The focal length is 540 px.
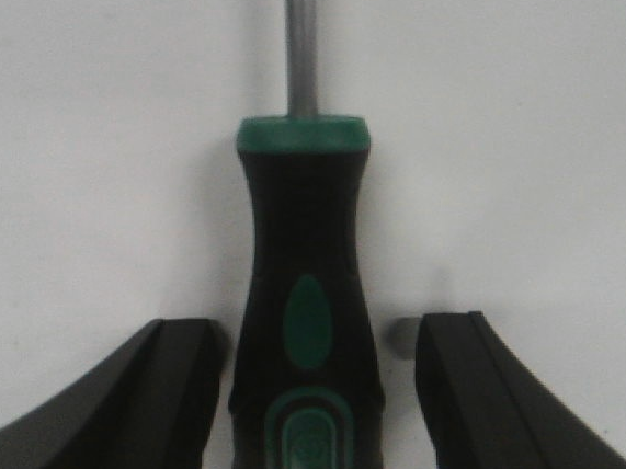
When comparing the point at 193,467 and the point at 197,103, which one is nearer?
the point at 193,467

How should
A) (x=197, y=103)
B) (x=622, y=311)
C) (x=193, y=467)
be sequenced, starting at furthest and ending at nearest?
1. (x=622, y=311)
2. (x=197, y=103)
3. (x=193, y=467)

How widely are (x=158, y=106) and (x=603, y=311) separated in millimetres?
118

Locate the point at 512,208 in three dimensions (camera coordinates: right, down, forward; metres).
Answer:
(0.047, -0.006, 0.129)

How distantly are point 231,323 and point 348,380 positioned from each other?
1.54 inches

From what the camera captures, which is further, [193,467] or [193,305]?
[193,305]

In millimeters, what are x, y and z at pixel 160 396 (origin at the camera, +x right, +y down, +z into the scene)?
(-25, 26, 90)

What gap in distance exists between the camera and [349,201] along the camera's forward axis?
101 mm

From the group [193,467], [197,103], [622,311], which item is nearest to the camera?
[193,467]

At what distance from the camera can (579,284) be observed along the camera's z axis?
0.443ft

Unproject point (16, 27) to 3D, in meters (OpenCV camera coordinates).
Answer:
(-0.060, -0.042, 0.110)

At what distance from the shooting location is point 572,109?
0.12 meters

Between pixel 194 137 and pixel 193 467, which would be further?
pixel 194 137

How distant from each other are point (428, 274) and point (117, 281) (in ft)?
0.24

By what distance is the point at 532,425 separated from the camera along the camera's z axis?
0.08 m

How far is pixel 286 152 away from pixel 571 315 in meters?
0.09

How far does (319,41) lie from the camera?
11.4 centimetres

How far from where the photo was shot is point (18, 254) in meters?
0.12

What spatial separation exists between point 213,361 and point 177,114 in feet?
0.17

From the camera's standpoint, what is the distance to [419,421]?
0.14 metres

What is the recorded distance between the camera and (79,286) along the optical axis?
12.7 centimetres

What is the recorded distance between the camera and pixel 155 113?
0.12 metres
